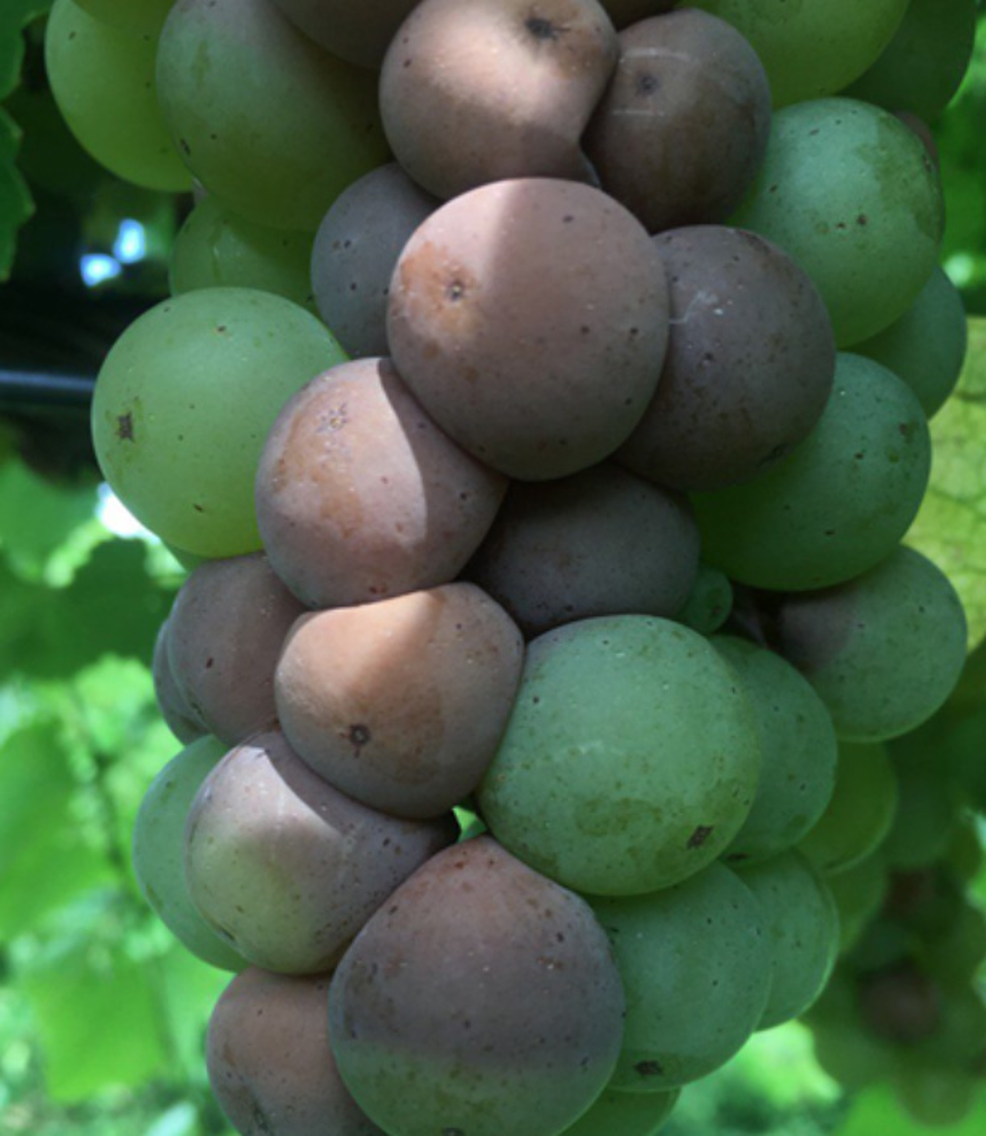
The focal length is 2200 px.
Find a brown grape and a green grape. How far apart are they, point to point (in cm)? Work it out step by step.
Brown grape: pixel (530, 323), depth ≈ 11.4 cm
Green grape: pixel (622, 757), depth ≈ 11.6 cm
Gap across the image ≈ 2.3 cm
Depth gap = 11.6 - 11.4 = 0.2 cm
Total distance = √(gap across the image² + depth gap²) = √(2.3² + 0.2²) = 2.3 cm
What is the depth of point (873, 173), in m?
0.13
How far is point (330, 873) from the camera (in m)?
0.12
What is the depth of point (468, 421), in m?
0.12
